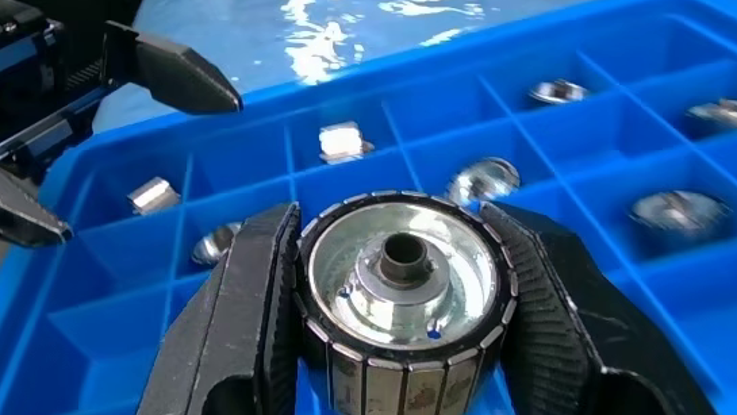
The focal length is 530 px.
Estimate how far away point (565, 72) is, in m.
0.27
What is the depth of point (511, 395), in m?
0.08
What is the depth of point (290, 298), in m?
0.08
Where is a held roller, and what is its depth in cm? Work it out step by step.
Location: (400, 314)
Edge pixels: (300, 312), (513, 312)
Apparent size = 513 - 300 = 213 px
Real size ≈ 3.1 cm
Distance from the camera = focal length * real size / apparent size = 530 * 3.1 / 213 = 7.7 cm
